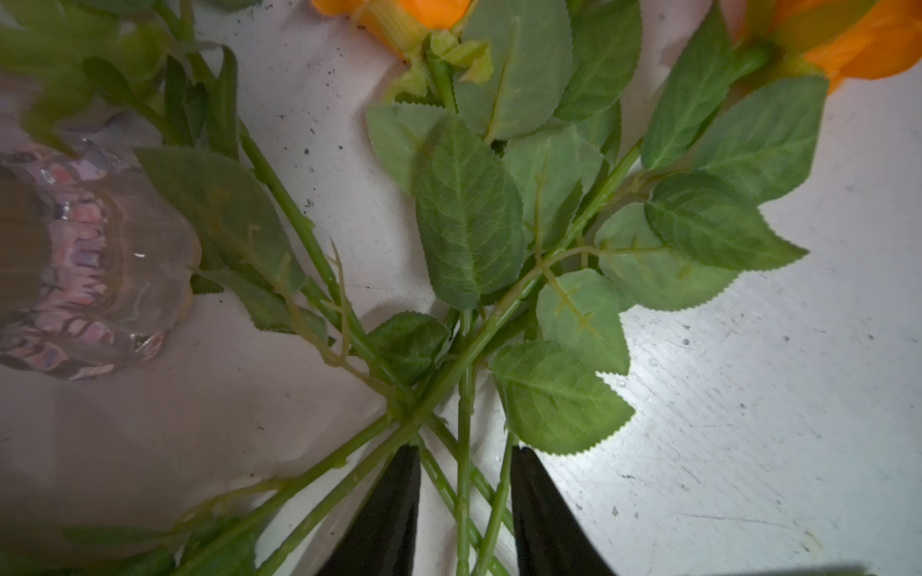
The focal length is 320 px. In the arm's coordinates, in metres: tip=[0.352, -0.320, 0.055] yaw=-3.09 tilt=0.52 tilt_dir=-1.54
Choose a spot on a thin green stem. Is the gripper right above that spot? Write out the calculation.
Thin green stem: pixel (296, 485)
Where the gripper would land: (461, 422)
Offset right in the image ~ -0.068 m
Offset up in the image ~ -0.025 m
Image right, in the arm's axes = (cos(yaw), sin(yaw)) = (cos(-3.09), sin(-3.09)) = (-0.999, -0.052)
Image up, in the arm's axes = (-sin(yaw), cos(yaw)) = (0.052, -0.999)
Move = offset right * image right + offset up * image up = -0.068 * (-0.999, -0.052) + (-0.025) * (0.052, -0.999) = (0.067, 0.029) m
Target = tip + move = (0.352, -0.320) + (0.067, 0.029) = (0.419, -0.291) m
Distance to move = sqrt(0.067**2 + 0.029**2) = 0.073 m
Lined up (within 0.02 m)? 0.073 >= 0.02, so no
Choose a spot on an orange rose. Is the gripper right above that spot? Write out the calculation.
Orange rose: pixel (805, 25)
Where the gripper would land: (461, 422)
Offset right in the image ~ 0.113 m
Offset up in the image ~ 0.130 m
Image right, in the arm's axes = (cos(yaw), sin(yaw)) = (cos(-3.09), sin(-3.09)) = (-0.999, -0.052)
Image up, in the arm's axes = (-sin(yaw), cos(yaw)) = (0.052, -0.999)
Move = offset right * image right + offset up * image up = 0.113 * (-0.999, -0.052) + 0.130 * (0.052, -0.999) = (-0.106, -0.136) m
Target = tip + move = (0.352, -0.320) + (-0.106, -0.136) = (0.246, -0.456) m
Distance to move = sqrt((-0.106)**2 + (-0.136)**2) = 0.172 m
Lined up (within 0.02 m)? 0.172 >= 0.02, so no
